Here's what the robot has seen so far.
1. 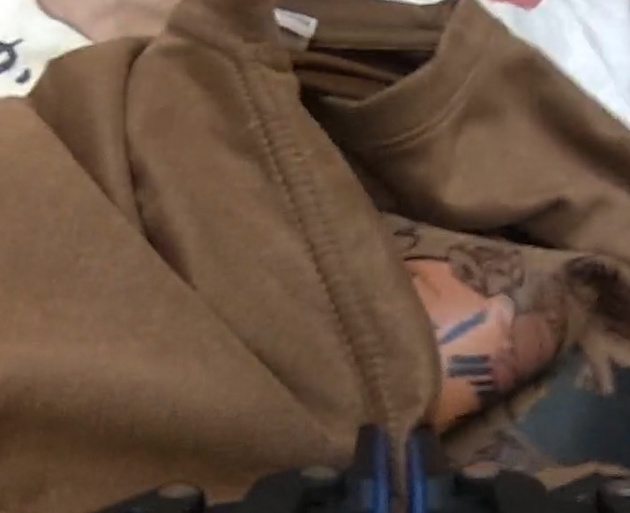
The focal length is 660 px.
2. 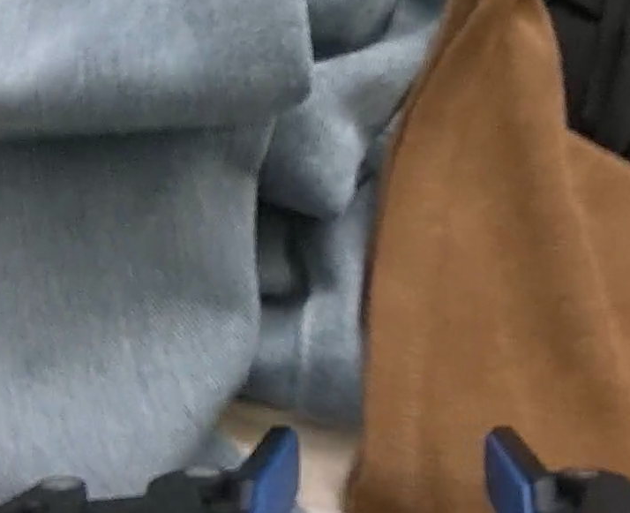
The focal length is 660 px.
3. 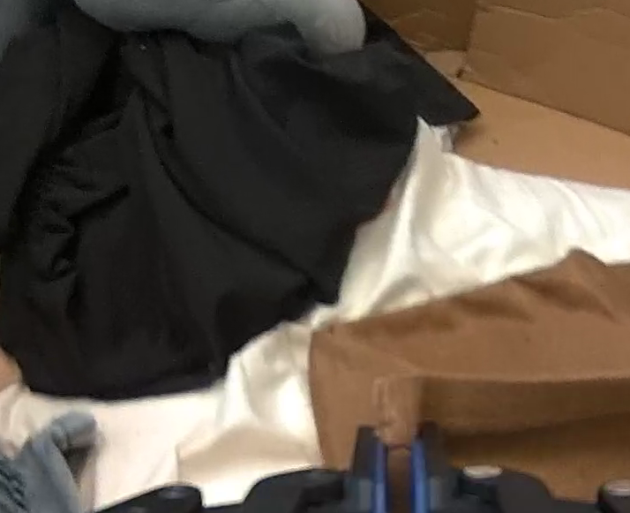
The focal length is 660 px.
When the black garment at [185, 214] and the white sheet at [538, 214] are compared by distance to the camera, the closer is the black garment.
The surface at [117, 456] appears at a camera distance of 28.5cm.
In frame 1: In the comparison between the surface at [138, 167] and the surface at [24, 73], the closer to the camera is the surface at [138, 167].
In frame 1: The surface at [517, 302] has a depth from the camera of 19.4cm.
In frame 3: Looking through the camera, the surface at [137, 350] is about 33.0cm away.
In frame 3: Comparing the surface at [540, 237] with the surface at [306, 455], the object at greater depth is the surface at [540, 237].
